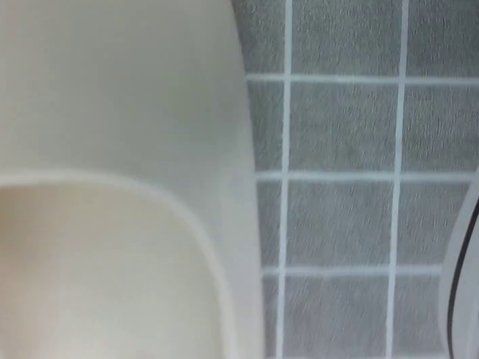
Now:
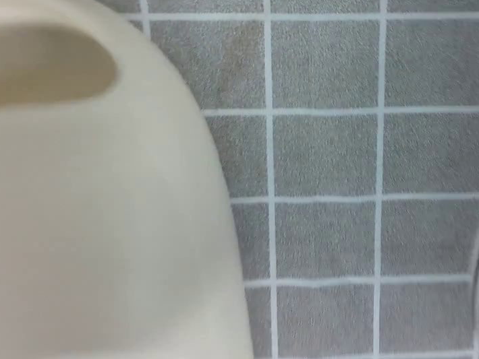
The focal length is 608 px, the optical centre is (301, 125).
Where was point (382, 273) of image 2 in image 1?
[403, 168]
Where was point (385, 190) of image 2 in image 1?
[409, 73]
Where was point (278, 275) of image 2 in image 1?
[291, 167]
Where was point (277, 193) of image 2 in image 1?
[294, 70]
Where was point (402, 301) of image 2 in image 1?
[423, 204]
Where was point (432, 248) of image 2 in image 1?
[457, 141]
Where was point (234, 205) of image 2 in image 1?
[248, 82]
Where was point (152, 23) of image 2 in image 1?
out of view
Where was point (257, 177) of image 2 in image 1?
[273, 51]
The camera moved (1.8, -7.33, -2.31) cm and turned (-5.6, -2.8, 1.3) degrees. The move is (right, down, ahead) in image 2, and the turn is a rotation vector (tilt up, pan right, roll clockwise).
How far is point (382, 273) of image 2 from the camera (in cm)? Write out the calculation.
Same point in image 1: (403, 168)
Lens distortion: small
Corrected for the turn = (403, 168) rotated by (5.6, 2.8, -1.3) degrees = (434, 106)
Disparity in y = 106 - 273 = -167 px
Pixels from centre = 106 - 125 = -19 px
Depth = (focal length * move down - pixels from centre * move ahead) / disparity = (608 * (-7.33) - (-19) * (-2.31)) / (-167) = (-4456.64 - 43.89) / (-167) = -4500.53 / (-167) = 26.9 cm
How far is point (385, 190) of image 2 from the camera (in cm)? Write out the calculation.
Same point in image 1: (409, 73)
Lens distortion: small
Corrected for the turn = (409, 73) rotated by (5.6, 2.8, -1.3) degrees = (440, 9)
Disparity in y = 9 - 190 = -181 px
Pixels from centre = 9 - 125 = -116 px
Depth = (focal length * move down - pixels from centre * move ahead) / disparity = (608 * (-7.33) - (-116) * (-2.31)) / (-181) = (-4456.64 - 267.96) / (-181) = -4724.6 / (-181) = 26.1 cm
